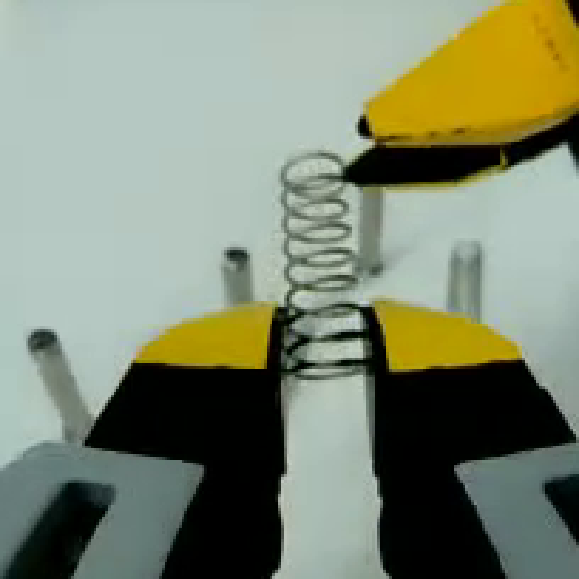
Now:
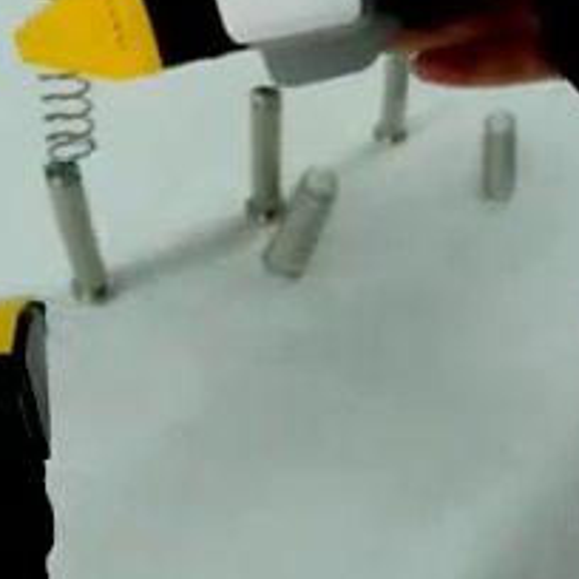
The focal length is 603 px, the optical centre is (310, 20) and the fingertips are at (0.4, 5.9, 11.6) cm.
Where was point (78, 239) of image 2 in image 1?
[64, 403]
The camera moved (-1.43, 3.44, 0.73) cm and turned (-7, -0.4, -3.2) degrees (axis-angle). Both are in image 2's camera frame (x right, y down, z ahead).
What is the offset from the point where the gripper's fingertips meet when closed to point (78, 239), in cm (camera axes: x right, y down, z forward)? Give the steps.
In image 1: (64, 403)
Lens distortion: too large to triangulate
Depth: about 17.6 cm
Right of the camera: about -7.6 cm
Down from the camera: about 7.1 cm
Offset = (right, down, depth) - fingertips = (-7.6, 7.1, 17.6) - (0.4, 5.9, 11.6) = (-8.0, 1.2, 6.0) cm
Between the fingers? no
